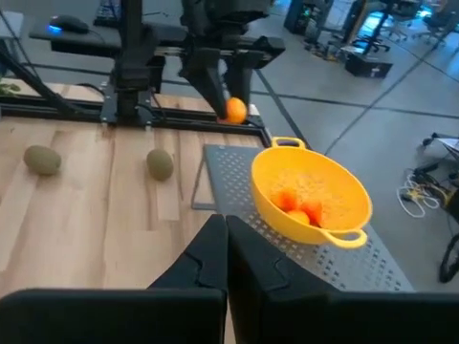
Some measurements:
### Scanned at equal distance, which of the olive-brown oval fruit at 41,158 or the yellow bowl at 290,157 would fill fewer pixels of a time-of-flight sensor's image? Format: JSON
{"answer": "the olive-brown oval fruit"}

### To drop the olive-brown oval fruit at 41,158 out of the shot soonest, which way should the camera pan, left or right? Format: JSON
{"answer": "right"}

